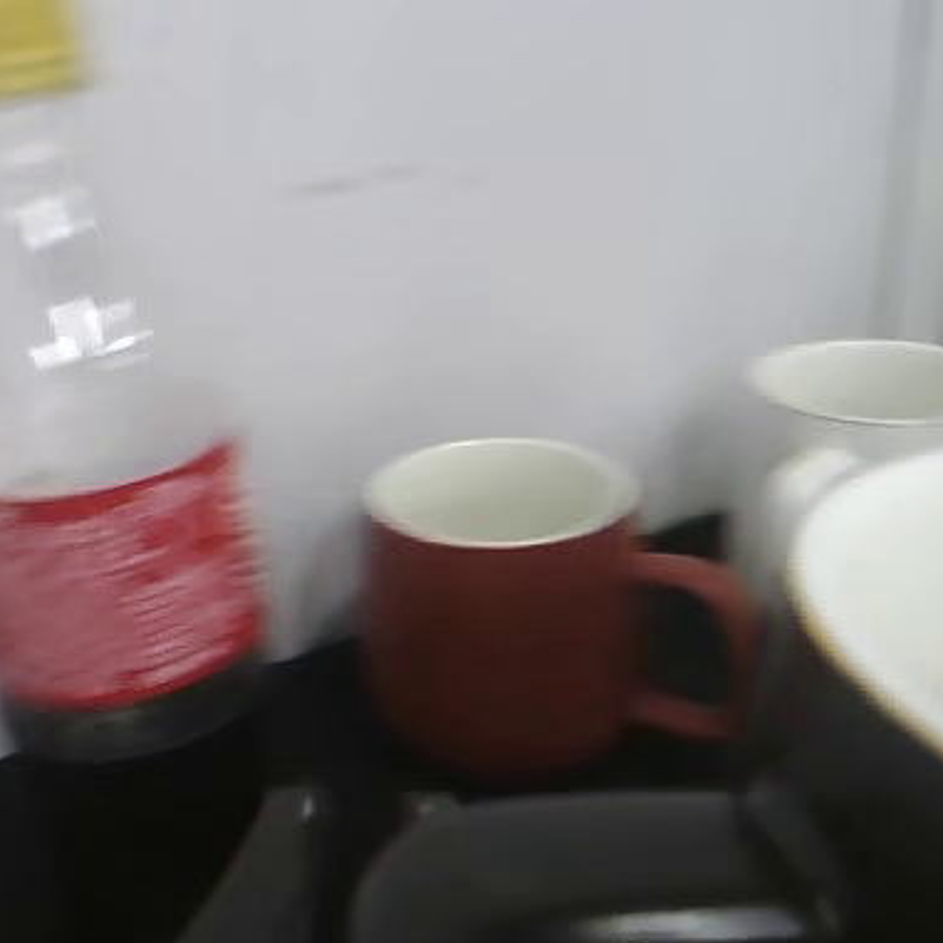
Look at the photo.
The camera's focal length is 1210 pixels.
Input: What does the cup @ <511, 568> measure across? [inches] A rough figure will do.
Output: 4 inches
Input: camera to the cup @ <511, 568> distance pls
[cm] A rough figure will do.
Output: 35 centimeters
